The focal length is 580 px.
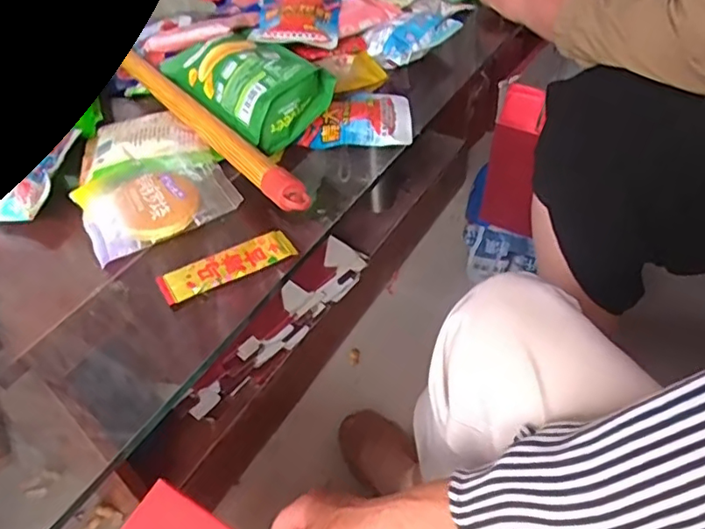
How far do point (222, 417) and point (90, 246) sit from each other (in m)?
0.36

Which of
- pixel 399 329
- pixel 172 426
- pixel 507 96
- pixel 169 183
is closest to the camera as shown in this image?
pixel 169 183

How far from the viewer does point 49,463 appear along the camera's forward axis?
0.85 meters

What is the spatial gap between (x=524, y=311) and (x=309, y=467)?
57.4 centimetres

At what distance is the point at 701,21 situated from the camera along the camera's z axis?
19.80 inches

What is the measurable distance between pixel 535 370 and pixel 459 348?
0.223ft

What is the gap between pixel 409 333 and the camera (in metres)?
1.08

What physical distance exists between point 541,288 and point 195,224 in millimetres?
290

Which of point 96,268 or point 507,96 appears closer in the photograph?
point 96,268

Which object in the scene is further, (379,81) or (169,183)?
(379,81)

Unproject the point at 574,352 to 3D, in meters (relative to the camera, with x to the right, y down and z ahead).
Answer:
(0.148, 0.059, 0.383)

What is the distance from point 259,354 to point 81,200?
0.39 meters

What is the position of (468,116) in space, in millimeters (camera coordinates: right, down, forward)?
(235, -300, 1166)

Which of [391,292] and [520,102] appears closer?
[520,102]

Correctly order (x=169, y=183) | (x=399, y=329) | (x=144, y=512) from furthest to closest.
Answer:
(x=399, y=329) → (x=169, y=183) → (x=144, y=512)

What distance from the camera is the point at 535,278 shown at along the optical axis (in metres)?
0.43

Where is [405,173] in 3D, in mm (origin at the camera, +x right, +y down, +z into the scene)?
(101, -174, 1108)

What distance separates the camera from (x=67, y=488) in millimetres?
850

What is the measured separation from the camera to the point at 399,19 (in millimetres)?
693

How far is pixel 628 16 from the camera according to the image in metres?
0.56

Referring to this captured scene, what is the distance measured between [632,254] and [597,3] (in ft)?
0.96

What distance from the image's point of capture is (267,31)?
2.152 feet

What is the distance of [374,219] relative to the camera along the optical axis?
1.08 metres
